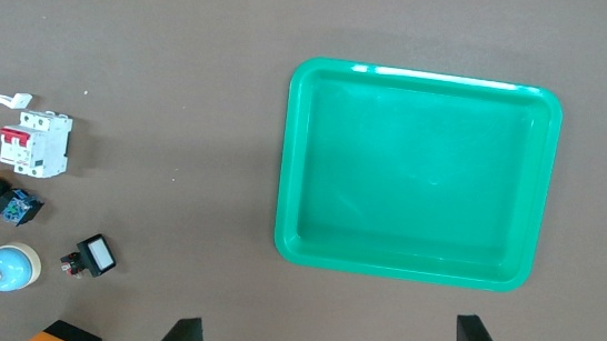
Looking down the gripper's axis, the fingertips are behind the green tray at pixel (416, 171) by 40 cm.
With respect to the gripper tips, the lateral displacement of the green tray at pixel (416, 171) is 9 cm right.
